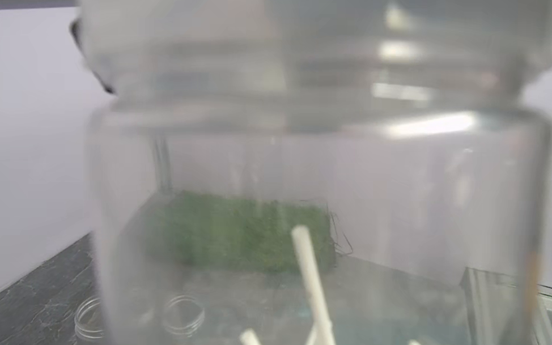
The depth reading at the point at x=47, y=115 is 647 mm.
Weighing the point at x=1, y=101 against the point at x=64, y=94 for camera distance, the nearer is the point at x=1, y=101.
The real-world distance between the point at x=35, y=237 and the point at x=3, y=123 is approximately 179 mm.
